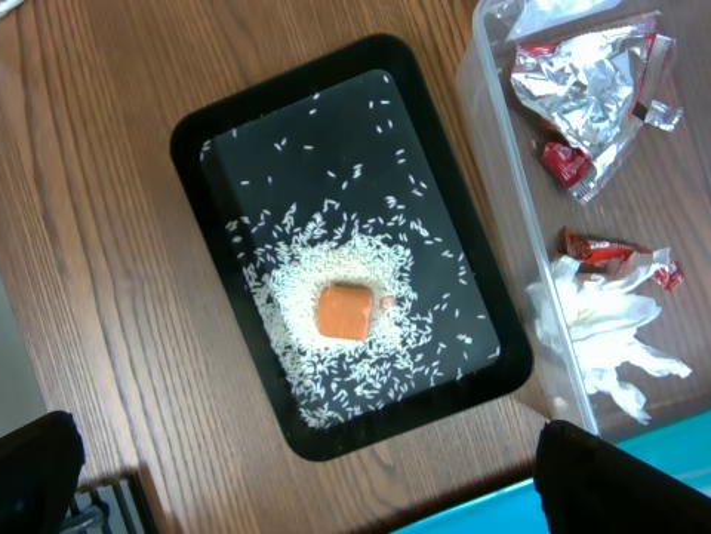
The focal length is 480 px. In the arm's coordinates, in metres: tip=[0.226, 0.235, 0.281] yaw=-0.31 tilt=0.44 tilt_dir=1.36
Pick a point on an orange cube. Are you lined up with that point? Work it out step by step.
Orange cube: pixel (345, 303)
Going straight down, the gripper lands at: (323, 308)
Offset right in the picture ≈ 0.016 m
Offset up in the picture ≈ 0.004 m
Picture right, in the arm's axes = (cos(yaw), sin(yaw)) = (cos(-0.31), sin(-0.31)) = (0.952, -0.305)
Picture up, in the arm's axes = (-sin(yaw), cos(yaw)) = (0.305, 0.952)
Move = offset right · picture right + offset up · picture up = 0.016 · (0.952, -0.305) + 0.004 · (0.305, 0.952) = (0.016, -0.001) m
New position = tip + move = (0.226, 0.235) + (0.016, -0.001) = (0.242, 0.234) m
Distance to move = √(0.016² + (-0.001)²) = 0.016 m
Lined up (within 0.02 m)? 0.016 < 0.02, so yes
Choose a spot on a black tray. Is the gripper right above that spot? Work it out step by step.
Black tray: pixel (378, 52)
Going straight down, the gripper lands at: (323, 308)
Offset right in the picture ≈ 0.040 m
Offset up in the picture ≈ 0.194 m
Picture right, in the arm's axes = (cos(yaw), sin(yaw)) = (cos(-0.31), sin(-0.31)) = (0.952, -0.305)
Picture up, in the arm's axes = (-sin(yaw), cos(yaw)) = (0.305, 0.952)
Move = offset right · picture right + offset up · picture up = 0.040 · (0.952, -0.305) + 0.194 · (0.305, 0.952) = (0.097, 0.172) m
New position = tip + move = (0.226, 0.235) + (0.097, 0.172) = (0.323, 0.407) m
Distance to move = √(0.097² + 0.172²) = 0.197 m
Lined up (within 0.02 m)? 0.197 ≥ 0.02, so no
